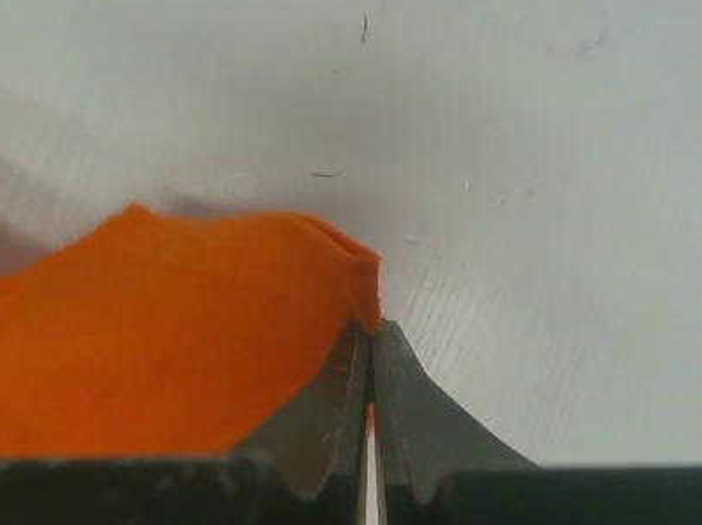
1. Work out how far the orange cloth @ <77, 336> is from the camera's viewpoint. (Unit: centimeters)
About 23.0 cm.
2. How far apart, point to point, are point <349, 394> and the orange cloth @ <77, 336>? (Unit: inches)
About 6.2 in.
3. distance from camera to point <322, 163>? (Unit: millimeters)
About 301 mm.
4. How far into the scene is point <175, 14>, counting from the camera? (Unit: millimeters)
About 295 mm.
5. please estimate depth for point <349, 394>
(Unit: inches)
About 4.0 in.
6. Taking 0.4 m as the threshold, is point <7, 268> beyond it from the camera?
No.
